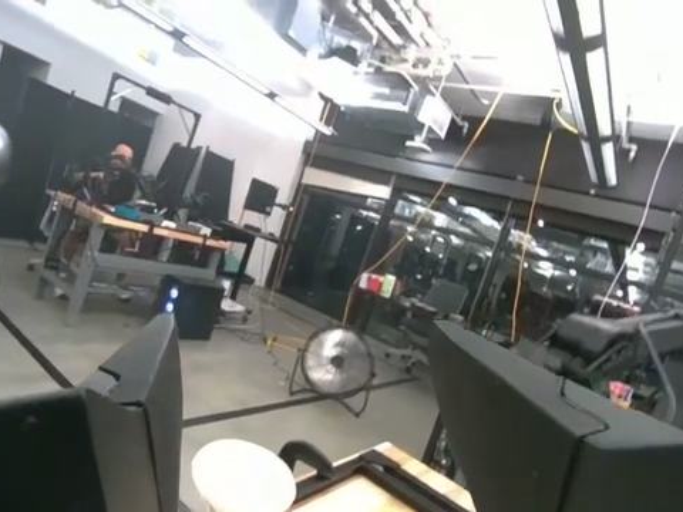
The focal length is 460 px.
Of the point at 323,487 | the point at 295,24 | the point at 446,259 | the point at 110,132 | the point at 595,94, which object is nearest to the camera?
the point at 323,487

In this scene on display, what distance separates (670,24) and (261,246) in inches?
161.50

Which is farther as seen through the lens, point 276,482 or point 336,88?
point 336,88

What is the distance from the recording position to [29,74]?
4.024 m

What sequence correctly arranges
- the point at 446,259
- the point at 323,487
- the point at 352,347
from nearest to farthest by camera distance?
the point at 323,487, the point at 352,347, the point at 446,259

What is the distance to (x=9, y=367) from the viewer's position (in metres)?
2.404

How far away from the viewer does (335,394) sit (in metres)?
3.479

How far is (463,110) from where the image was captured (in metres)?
5.374

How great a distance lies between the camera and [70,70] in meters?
4.220

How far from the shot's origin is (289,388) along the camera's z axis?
350.2 centimetres

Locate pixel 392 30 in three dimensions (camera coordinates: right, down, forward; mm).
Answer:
(418, -1910, 3951)

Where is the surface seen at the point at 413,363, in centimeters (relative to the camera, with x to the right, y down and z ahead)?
(75.2, 114.7, 497.6)

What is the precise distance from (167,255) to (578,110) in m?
3.181

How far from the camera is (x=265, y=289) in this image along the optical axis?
5.670m

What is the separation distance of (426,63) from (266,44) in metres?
1.556

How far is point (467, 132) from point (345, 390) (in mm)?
3379

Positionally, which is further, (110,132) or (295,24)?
(110,132)

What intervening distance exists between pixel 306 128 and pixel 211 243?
8.357ft

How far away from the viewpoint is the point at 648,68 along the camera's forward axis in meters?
3.488

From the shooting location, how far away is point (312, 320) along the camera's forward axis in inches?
213.11

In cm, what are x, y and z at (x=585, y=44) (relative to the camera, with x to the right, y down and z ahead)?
(110.4, -96.1, 217.8)

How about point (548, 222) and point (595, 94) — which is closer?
point (595, 94)

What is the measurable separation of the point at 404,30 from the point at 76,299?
3417 mm
